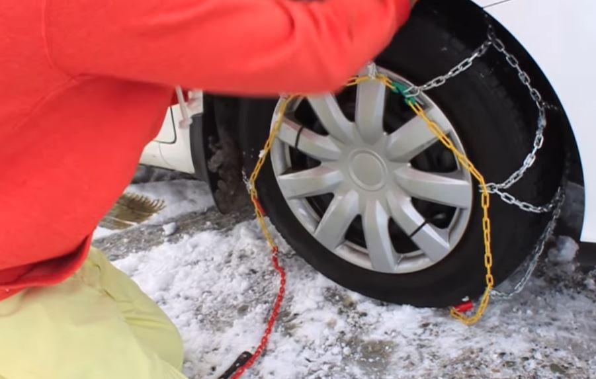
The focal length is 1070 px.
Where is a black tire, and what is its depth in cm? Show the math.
Location: (478, 139)
Endpoints: (322, 272), (526, 94)
Apparent size = √((526 − 322)² + (272 − 94)²) = 271 px
Real size ≈ 50.9 cm
Distance = focal length × real size / apparent size = 1070 × 50.9 / 271 = 201.0 cm
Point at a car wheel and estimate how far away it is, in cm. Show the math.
Location: (401, 175)
Endpoints: (248, 167), (555, 186)
Apparent size = √((555 − 248)² + (186 − 167)²) = 308 px
Real size ≈ 60.7 cm
Distance = focal length × real size / apparent size = 1070 × 60.7 / 308 = 210.9 cm
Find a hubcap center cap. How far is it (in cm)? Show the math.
Location: (368, 170)
Endpoints: (354, 153), (380, 187)
Apparent size = √((380 − 354)² + (187 − 153)²) = 43 px
Real size ≈ 8.5 cm
Distance = focal length × real size / apparent size = 1070 × 8.5 / 43 = 211.5 cm
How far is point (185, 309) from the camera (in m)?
2.392
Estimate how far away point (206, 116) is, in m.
2.297
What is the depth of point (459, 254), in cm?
210.1
